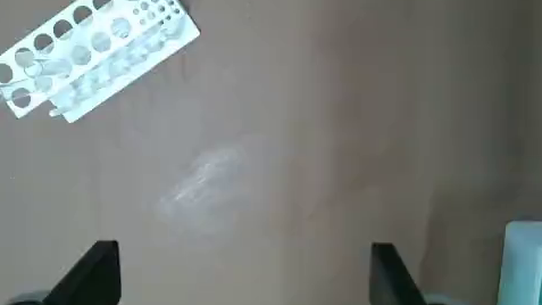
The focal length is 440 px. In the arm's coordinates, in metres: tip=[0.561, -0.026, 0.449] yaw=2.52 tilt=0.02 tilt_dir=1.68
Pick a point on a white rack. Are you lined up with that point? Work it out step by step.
White rack: pixel (84, 41)
Where the gripper would land: (265, 97)
Gap right in the image ≈ -0.201 m
Gap up in the image ≈ 0.075 m
Image right, in the arm's axes = (cos(yaw), sin(yaw)) = (cos(2.52), sin(2.52)) = (-0.813, 0.582)
Image up, in the arm's axes = (-sin(yaw), cos(yaw)) = (-0.582, -0.813)
Move = gap right × image right + gap up × image up = -0.201 × (-0.813, 0.582) + 0.075 × (-0.582, -0.813) = (0.120, -0.178) m
New position = tip + move = (0.561, -0.026) + (0.120, -0.178) = (0.681, -0.204) m
Length of the move = √(0.120² + (-0.178)²) = 0.215 m
Lined up (within 0.02 m)? 0.215 ≥ 0.02, so no
